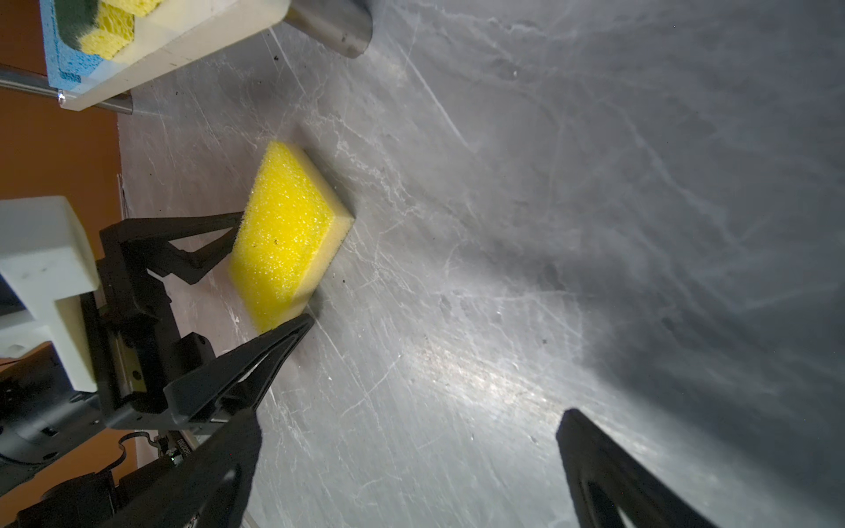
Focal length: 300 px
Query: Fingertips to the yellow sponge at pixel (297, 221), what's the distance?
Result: approximately 5.0 in
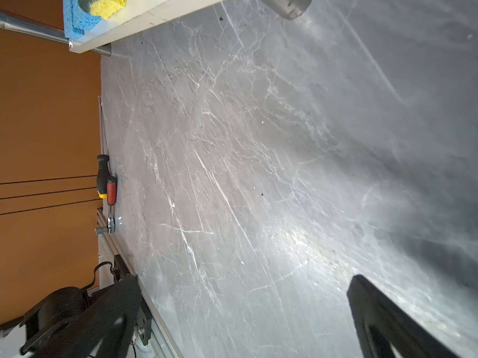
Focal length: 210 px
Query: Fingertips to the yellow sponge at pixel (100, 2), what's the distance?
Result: approximately 9.5 in
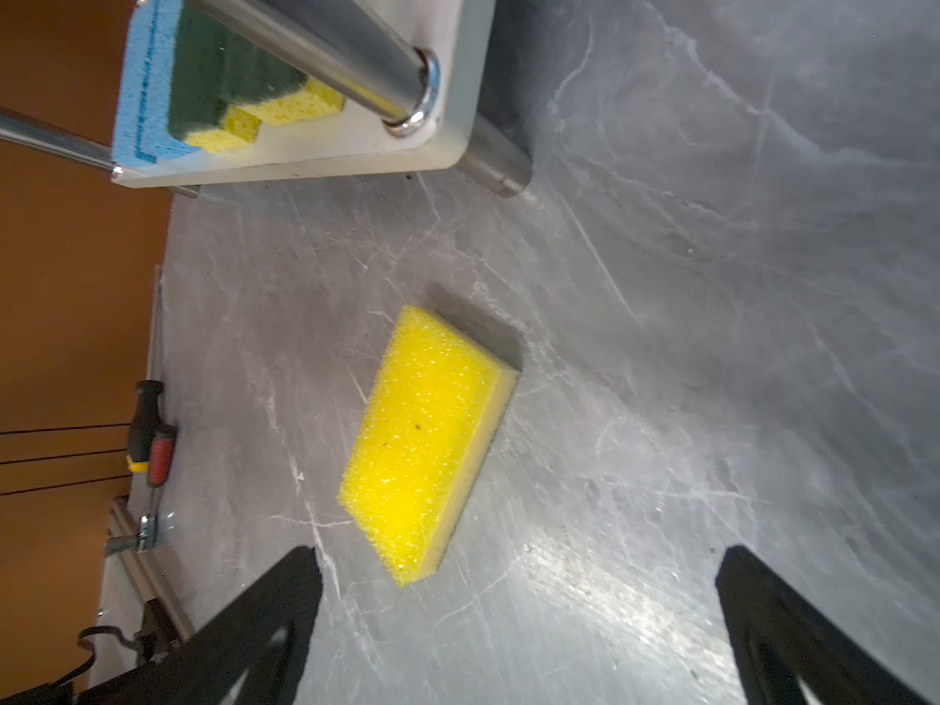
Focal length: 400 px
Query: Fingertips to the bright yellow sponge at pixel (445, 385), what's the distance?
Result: approximately 4.0 in
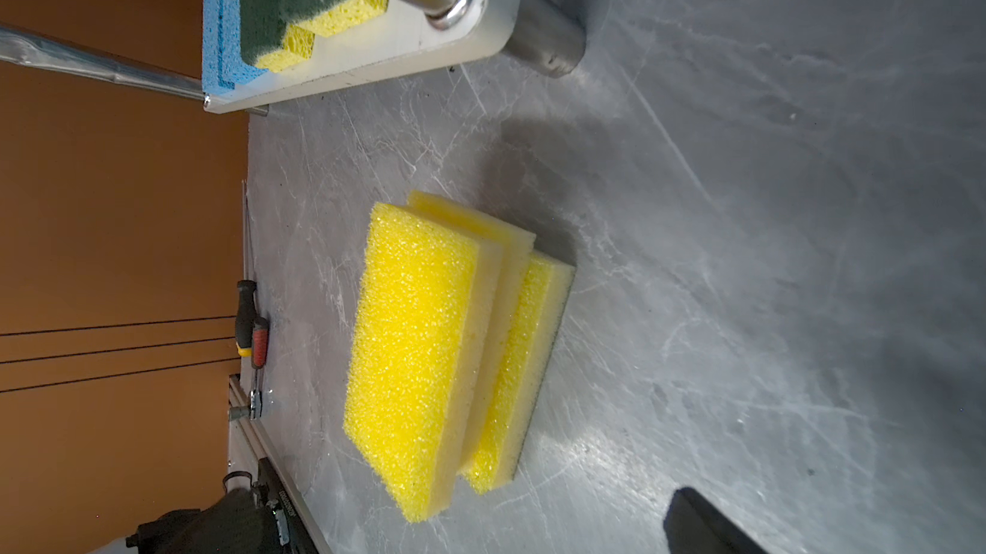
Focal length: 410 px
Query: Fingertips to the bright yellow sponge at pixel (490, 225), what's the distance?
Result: approximately 4.0 in
